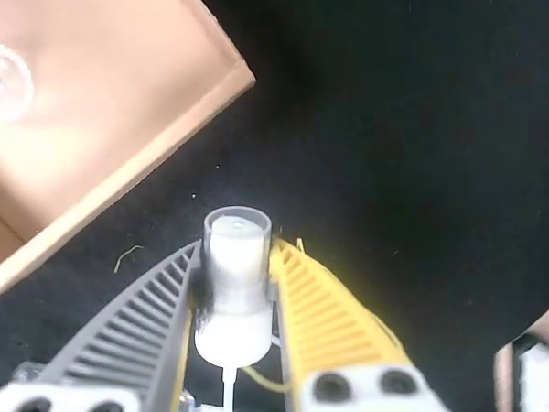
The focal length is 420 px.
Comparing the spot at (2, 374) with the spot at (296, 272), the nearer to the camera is the spot at (296, 272).
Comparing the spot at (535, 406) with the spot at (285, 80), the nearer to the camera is the spot at (285, 80).
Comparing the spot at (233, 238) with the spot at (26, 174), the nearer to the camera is the spot at (233, 238).
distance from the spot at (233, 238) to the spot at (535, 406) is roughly 235mm
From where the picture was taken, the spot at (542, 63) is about 212mm away.
